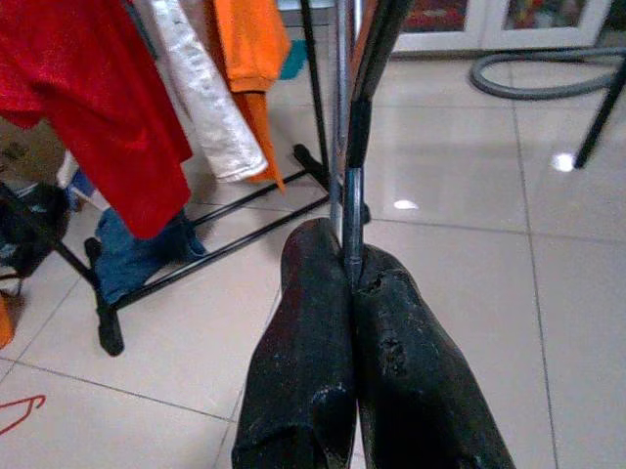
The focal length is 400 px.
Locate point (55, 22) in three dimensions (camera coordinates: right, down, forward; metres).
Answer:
(-0.382, -0.310, 0.588)

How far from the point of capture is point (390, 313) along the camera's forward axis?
65 millimetres

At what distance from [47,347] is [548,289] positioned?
109.5 centimetres

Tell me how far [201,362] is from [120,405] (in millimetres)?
169

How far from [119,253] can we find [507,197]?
0.965 m

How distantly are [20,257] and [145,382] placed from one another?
543 mm

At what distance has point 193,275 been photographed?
38.14 inches

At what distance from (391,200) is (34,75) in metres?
0.771

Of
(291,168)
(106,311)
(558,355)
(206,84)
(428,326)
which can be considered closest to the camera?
(428,326)

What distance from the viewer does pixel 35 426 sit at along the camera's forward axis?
77.6cm

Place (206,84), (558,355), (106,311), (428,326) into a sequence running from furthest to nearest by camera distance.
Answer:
(106,311) → (558,355) → (206,84) → (428,326)

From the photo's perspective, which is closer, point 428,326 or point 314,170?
point 428,326

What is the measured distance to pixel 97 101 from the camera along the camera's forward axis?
0.653 m

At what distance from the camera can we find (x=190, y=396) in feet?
2.509

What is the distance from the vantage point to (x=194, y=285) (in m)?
0.943

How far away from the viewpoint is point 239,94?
65.6 centimetres

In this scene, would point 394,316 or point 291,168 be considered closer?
point 394,316

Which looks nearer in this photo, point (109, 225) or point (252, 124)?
point (252, 124)

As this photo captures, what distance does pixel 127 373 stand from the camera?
81.7 cm

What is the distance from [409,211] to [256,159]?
493 mm

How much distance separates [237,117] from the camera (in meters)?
0.602

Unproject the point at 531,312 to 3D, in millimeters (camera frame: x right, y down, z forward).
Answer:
(434, 161, 774)

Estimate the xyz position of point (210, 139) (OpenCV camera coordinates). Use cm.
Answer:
(-15.2, -13.8, 59.5)
